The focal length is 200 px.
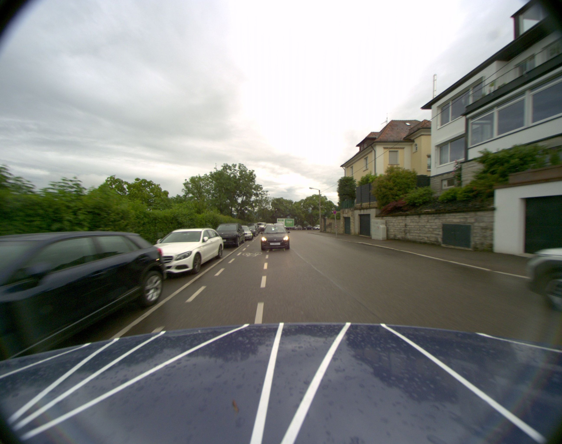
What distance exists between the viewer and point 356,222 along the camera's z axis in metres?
21.3

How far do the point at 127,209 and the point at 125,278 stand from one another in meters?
6.31

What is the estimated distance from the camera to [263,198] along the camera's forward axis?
57.8 metres

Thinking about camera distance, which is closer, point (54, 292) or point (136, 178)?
point (54, 292)

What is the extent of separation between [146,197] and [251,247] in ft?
64.6

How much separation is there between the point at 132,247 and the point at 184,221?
972cm

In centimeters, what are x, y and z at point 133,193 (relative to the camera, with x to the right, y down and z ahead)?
(-1855, -378, 2465)

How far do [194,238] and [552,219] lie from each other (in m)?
13.3

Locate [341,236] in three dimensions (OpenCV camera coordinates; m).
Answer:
(6.89, 1.40, 22.86)

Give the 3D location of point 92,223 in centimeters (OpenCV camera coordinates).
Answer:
(-660, -3, 687)

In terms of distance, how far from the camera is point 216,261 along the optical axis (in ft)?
29.7

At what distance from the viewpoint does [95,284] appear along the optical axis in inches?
108

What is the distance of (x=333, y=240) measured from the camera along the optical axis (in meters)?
18.9

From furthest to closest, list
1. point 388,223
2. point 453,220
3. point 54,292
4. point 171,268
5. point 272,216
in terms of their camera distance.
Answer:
1. point 272,216
2. point 388,223
3. point 453,220
4. point 171,268
5. point 54,292

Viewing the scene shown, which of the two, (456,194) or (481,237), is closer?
(481,237)

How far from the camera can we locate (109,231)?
290 inches

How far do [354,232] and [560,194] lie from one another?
51.8 feet

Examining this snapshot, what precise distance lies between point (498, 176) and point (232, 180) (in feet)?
110

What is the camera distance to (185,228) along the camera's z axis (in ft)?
45.4

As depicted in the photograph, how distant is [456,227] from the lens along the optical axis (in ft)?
32.0

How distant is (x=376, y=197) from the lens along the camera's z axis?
1620 centimetres

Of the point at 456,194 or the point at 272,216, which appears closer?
the point at 456,194

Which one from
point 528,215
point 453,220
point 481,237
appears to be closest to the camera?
point 528,215
